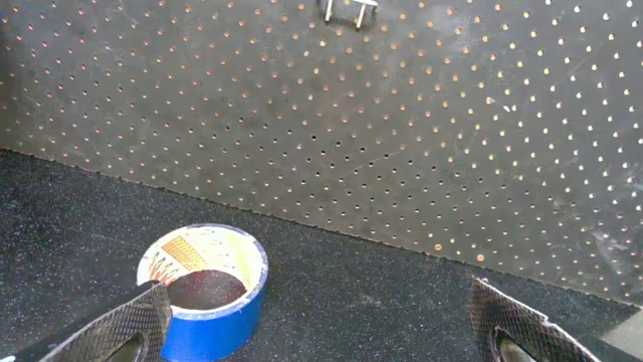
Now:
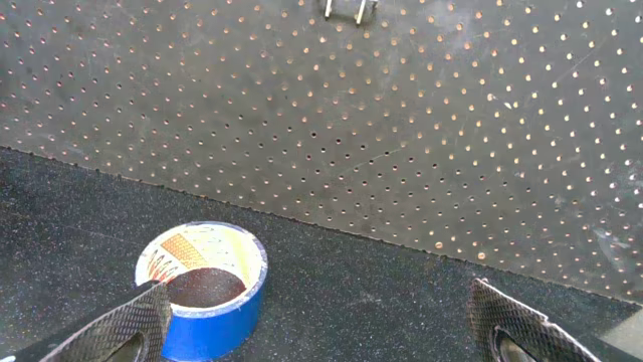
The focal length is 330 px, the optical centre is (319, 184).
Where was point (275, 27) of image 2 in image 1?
[276, 31]
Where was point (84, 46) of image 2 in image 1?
[86, 49]
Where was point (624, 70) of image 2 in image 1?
[621, 74]
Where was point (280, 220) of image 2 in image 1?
[281, 222]
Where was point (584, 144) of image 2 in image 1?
[582, 147]
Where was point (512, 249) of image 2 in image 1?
[511, 251]
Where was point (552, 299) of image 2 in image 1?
[550, 301]
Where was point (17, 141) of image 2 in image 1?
[18, 143]
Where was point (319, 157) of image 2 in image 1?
[319, 159]
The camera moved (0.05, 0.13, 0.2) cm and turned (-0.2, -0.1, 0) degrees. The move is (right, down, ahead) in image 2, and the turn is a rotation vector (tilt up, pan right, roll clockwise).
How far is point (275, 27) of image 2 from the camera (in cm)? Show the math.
In image 1: (276, 31)
Lens distortion: small
Without the rotation = (276, 31) rotated by (0.2, 0.1, 0) degrees = (277, 30)
Parallax in y = 30 - 27 = 3 px, too small to triangulate
Depth: about 30.2 cm
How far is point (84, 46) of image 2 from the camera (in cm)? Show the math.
In image 1: (86, 49)
Lens distortion: small
Without the rotation = (86, 49) rotated by (0.2, 0.1, 0) degrees = (87, 48)
Parallax in x = 87 - 84 = 3 px, too small to triangulate
Depth: about 32.4 cm
